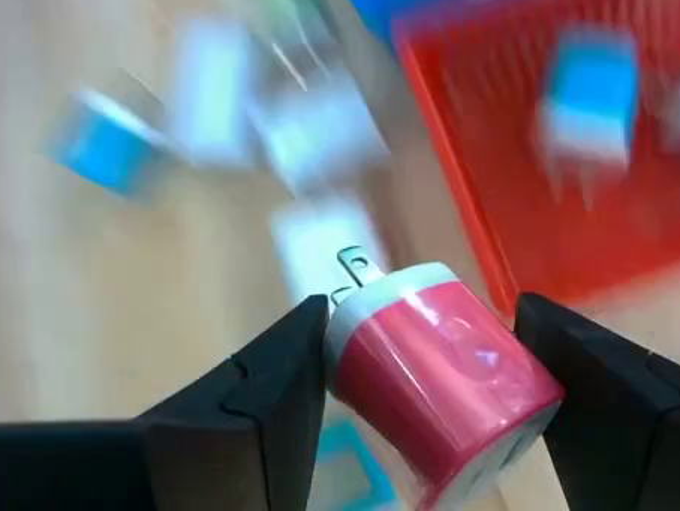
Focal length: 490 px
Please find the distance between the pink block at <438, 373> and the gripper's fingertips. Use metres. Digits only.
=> 0.030
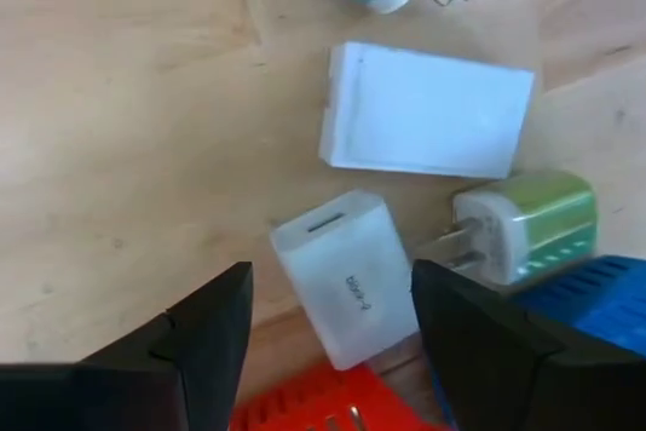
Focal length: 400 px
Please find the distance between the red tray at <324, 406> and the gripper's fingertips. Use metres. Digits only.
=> 0.054
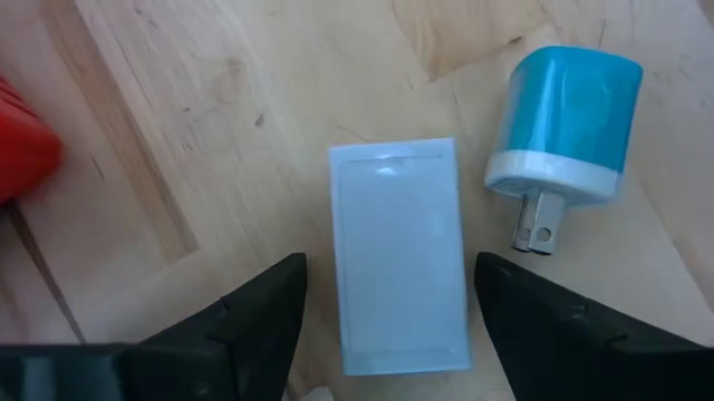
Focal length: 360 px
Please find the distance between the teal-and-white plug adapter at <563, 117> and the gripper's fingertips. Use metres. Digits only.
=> 0.060
